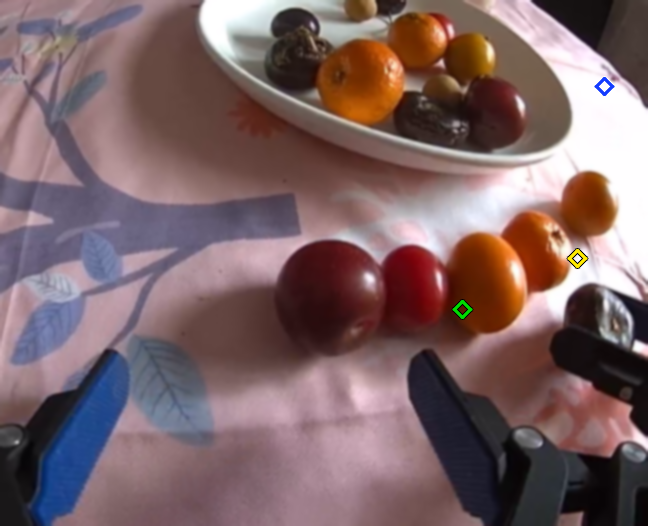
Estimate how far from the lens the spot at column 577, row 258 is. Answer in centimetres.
approximately 20.1 centimeters
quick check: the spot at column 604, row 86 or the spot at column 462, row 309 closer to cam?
the spot at column 462, row 309
